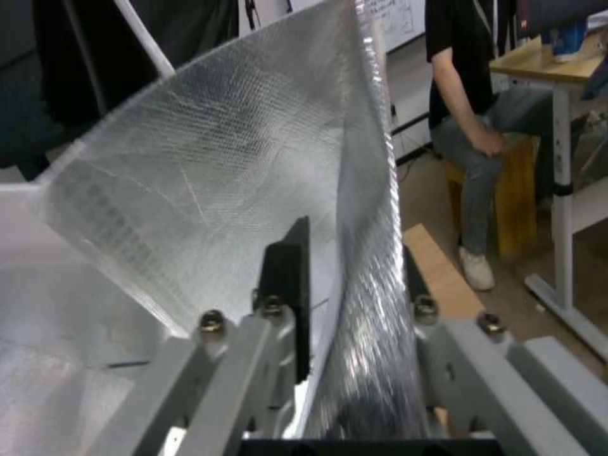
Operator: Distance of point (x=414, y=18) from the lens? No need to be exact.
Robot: 206 cm
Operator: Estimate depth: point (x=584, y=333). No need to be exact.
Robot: 109 cm
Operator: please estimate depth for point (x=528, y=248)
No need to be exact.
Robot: 151 cm
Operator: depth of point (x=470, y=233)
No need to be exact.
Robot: 144 cm
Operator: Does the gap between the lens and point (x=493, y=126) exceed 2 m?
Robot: No
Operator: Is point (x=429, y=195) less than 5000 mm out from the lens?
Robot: Yes
